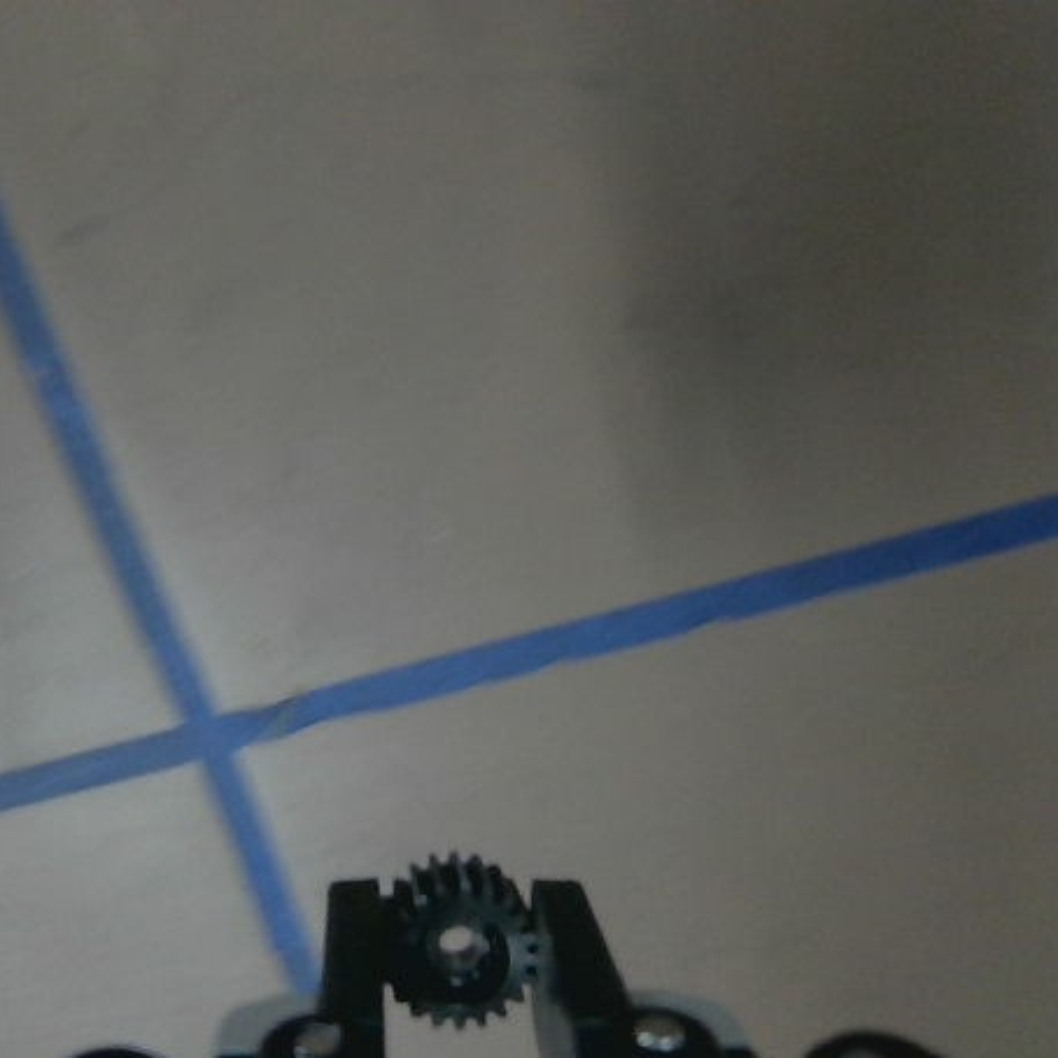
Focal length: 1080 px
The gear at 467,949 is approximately 18 millimetres in width.
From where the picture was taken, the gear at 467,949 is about 140 millimetres away.
